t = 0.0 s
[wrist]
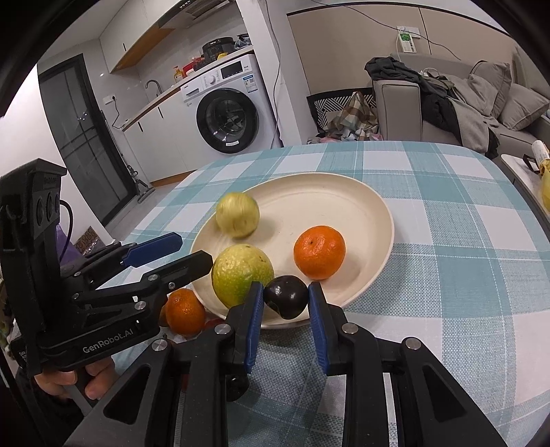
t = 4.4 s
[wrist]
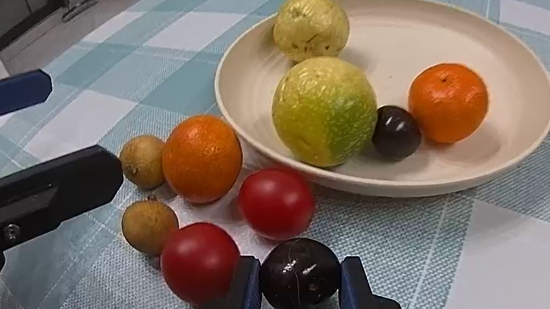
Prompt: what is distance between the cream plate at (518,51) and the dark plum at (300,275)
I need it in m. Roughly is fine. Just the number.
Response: 0.20

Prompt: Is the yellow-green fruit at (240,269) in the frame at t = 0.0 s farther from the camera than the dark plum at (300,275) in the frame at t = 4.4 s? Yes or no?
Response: yes

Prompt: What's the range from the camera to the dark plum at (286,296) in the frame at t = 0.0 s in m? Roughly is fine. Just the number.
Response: 0.11

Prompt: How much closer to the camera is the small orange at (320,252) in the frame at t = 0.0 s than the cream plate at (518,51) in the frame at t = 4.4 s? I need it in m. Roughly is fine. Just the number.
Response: 0.05

